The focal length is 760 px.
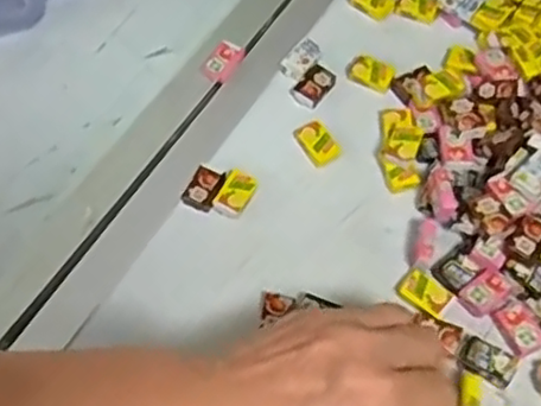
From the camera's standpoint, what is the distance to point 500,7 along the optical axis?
49.2 centimetres

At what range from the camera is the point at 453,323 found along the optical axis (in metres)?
0.403

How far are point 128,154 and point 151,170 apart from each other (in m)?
0.019

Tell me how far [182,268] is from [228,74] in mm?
135

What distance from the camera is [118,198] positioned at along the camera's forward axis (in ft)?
1.432

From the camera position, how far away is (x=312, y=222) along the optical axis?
1.434 ft

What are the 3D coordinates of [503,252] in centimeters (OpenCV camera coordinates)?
(12.2, 2.6, 40.4)

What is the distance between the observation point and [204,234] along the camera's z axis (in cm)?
42.8

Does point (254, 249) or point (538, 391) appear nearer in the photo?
point (538, 391)

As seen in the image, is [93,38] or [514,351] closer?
[514,351]

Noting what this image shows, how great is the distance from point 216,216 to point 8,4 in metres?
0.216

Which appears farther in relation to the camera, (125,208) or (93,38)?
(93,38)

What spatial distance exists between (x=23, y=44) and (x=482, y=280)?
32.3 cm

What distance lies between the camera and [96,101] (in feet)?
1.554

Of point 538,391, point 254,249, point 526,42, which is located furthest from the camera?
point 526,42

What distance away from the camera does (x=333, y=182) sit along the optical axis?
1.456 ft

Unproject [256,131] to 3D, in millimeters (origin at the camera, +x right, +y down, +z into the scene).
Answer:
(-8, -43, 458)

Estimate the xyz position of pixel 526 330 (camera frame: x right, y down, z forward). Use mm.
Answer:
(131, 65, 394)

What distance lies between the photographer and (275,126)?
45.9 cm

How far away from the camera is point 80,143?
0.459 meters

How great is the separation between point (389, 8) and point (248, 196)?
17.1 cm

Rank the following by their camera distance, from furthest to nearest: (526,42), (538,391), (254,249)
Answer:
(526,42)
(254,249)
(538,391)

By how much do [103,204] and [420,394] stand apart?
8.23 inches
